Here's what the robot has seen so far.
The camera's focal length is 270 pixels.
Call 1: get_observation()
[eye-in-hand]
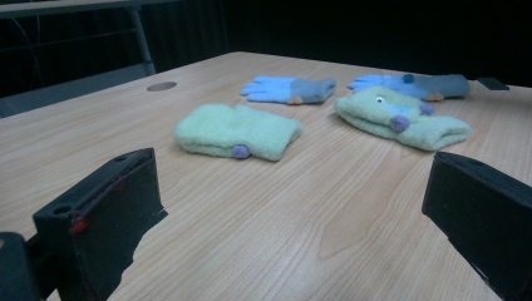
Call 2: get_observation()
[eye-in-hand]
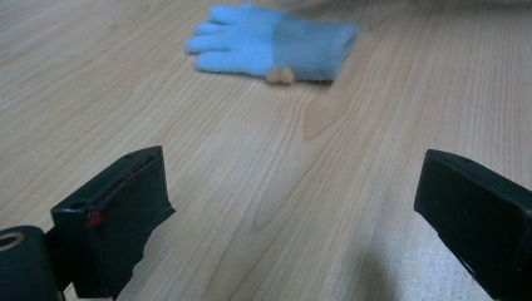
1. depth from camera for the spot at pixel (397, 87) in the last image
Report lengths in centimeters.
17.5 centimeters.
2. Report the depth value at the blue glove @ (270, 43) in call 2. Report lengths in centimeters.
19.7 centimeters.
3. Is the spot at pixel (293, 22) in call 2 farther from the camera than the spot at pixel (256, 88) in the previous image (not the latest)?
No.
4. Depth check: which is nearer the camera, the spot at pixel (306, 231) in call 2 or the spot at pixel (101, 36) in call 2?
The spot at pixel (306, 231) in call 2.
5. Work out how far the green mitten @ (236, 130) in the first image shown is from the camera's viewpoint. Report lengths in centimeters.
25.6 centimeters.
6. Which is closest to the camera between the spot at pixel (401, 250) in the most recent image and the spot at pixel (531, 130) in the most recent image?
The spot at pixel (401, 250) in the most recent image.
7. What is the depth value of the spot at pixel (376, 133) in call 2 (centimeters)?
15.3 centimeters.
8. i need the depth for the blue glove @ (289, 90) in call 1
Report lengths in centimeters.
36.7 centimeters.
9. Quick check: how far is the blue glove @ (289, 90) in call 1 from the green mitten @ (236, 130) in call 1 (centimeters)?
14.1 centimeters.
